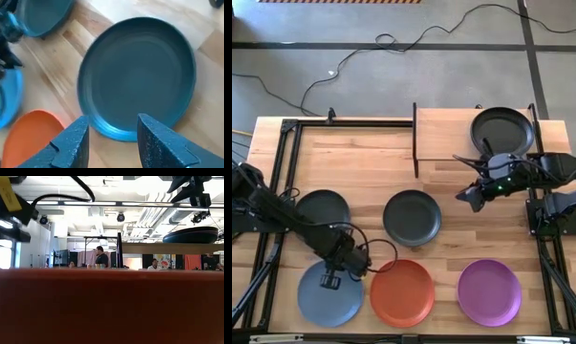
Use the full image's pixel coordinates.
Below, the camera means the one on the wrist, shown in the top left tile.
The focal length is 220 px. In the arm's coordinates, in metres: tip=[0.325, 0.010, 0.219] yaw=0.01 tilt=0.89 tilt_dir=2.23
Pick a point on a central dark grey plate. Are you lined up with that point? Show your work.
Central dark grey plate: at (137, 77)
Spot straight below the gripper: (206, 143)
Gap right in the image ~ -0.085 m
Gap up in the image ~ 0.107 m
Image right, in the arm's axes = (cos(yaw), sin(yaw)) = (cos(0.01), sin(0.01)) = (1.000, 0.010)
Image up, in the arm's axes = (-sin(yaw), cos(yaw)) = (-0.010, 1.000)
Move = gap right * image right + gap up * image up = -0.085 * (1.000, 0.010) + 0.107 * (-0.010, 1.000) = (-0.086, 0.106) m
Goal = tip + move = (0.325, 0.010) + (-0.086, 0.106) = (0.239, 0.116) m
Length of the move = sqrt((-0.086)**2 + 0.106**2) = 0.136 m
Lined up (within 0.02 m)? 0.136 >= 0.02, so no
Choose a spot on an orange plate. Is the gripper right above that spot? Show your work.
Orange plate: at (28, 133)
Spot straight below the gripper: (206, 143)
Gap right in the image ~ -0.333 m
Gap up in the image ~ 0.031 m
Image right, in the arm's axes = (cos(yaw), sin(yaw)) = (cos(0.01), sin(0.01)) = (1.000, 0.010)
Image up, in the arm's axes = (-sin(yaw), cos(yaw)) = (-0.010, 1.000)
Move = gap right * image right + gap up * image up = -0.333 * (1.000, 0.010) + 0.031 * (-0.010, 1.000) = (-0.333, 0.028) m
Goal = tip + move = (0.325, 0.010) + (-0.333, 0.028) = (-0.008, 0.038) m
Length of the move = sqrt((-0.333)**2 + 0.028**2) = 0.334 m
Lined up (within 0.02 m)? 0.334 >= 0.02, so no
